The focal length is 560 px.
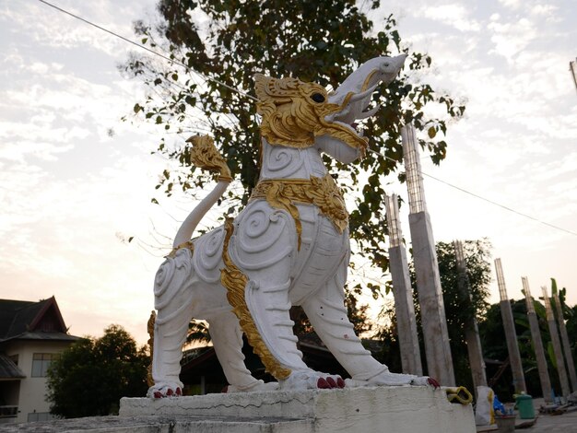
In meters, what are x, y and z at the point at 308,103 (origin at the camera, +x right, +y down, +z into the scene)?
(0.12, -0.68, 3.38)

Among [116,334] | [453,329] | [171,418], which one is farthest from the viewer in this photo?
[116,334]

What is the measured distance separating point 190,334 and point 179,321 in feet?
32.2

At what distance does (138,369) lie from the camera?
55.7ft

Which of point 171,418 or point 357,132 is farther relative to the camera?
point 357,132

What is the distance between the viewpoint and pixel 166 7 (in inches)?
306

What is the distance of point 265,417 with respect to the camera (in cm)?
250

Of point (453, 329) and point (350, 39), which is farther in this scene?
point (453, 329)

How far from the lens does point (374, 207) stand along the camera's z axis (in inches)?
273

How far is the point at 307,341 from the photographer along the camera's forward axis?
42.5ft

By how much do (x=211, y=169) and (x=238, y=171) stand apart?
3.12 meters

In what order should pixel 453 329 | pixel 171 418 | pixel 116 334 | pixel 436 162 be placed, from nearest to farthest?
pixel 171 418 → pixel 436 162 → pixel 453 329 → pixel 116 334

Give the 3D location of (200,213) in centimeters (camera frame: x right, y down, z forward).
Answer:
(-62, -2, 396)

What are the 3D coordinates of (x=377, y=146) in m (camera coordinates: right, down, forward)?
(1.16, -0.92, 7.33)

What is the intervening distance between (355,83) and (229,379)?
2.12 metres

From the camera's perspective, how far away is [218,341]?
3.86 meters

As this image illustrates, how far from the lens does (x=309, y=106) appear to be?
3375 mm

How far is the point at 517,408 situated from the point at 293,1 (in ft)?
43.3

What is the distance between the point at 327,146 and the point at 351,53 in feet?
11.5

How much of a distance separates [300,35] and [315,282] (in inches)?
205

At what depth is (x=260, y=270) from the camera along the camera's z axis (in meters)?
3.03

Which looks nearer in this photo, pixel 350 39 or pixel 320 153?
pixel 320 153

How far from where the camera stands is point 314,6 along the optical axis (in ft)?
23.4
